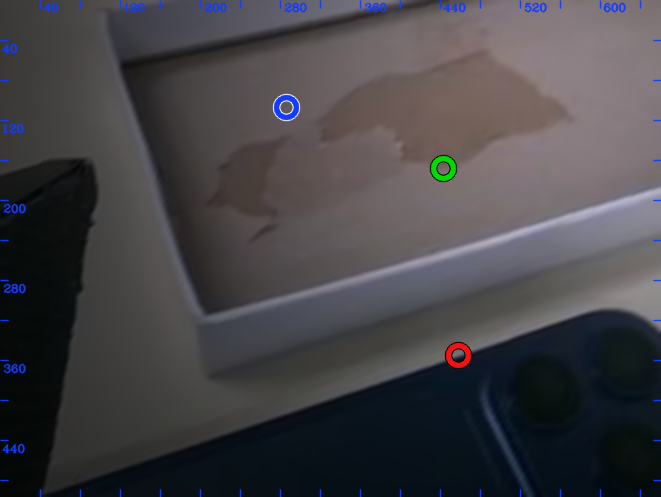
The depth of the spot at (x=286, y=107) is 0.24 metres.
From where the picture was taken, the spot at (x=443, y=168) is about 0.23 metres away.
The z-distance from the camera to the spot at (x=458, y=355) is 0.20 metres.
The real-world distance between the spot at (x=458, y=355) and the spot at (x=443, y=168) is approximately 0.05 metres.
